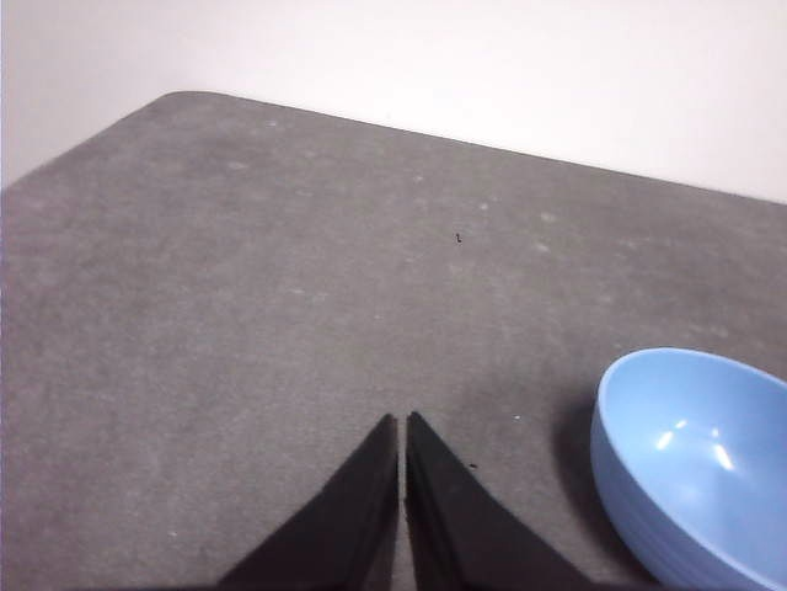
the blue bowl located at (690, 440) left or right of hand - Right
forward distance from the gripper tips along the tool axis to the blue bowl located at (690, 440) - 14.3 cm
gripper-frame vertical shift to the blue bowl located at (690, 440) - Down: 10.2 cm
